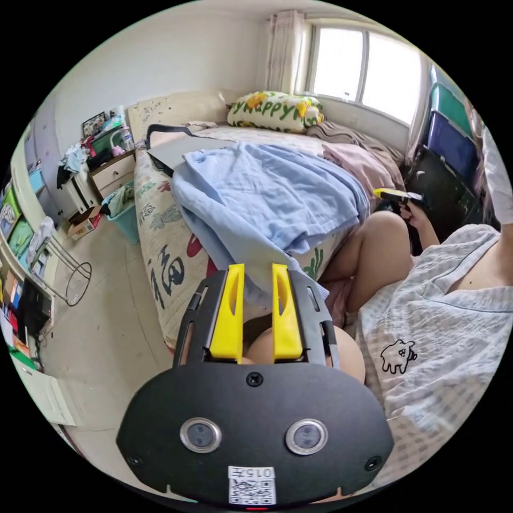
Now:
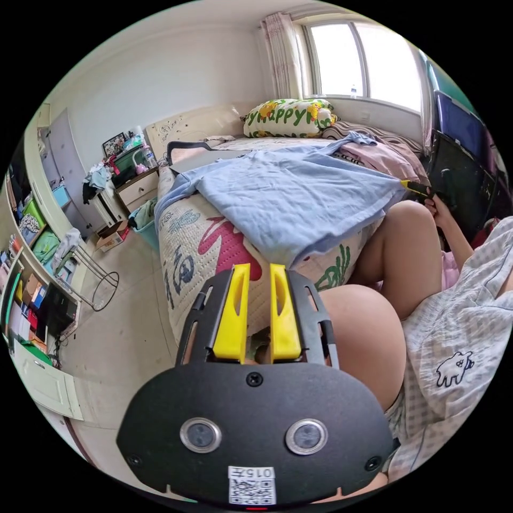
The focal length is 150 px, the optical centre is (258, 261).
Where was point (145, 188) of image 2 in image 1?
[120, 172]
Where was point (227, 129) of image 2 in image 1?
[210, 115]
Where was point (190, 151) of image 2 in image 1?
[170, 135]
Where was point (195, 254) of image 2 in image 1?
[184, 255]
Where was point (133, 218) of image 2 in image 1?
[106, 205]
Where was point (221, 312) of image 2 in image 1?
moved
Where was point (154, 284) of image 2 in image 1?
[128, 275]
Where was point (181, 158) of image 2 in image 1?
[160, 142]
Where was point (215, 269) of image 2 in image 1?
[206, 271]
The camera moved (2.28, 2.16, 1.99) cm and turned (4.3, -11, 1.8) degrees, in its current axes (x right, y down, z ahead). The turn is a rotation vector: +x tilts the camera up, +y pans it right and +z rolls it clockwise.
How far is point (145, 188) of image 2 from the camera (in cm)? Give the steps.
Same point in image 1: (120, 172)
Lens distortion: too large to triangulate
Depth by eye ≈ 118.7 cm
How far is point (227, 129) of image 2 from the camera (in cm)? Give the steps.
Same point in image 1: (210, 115)
Lens distortion: too large to triangulate
Depth by eye ≈ 157.3 cm
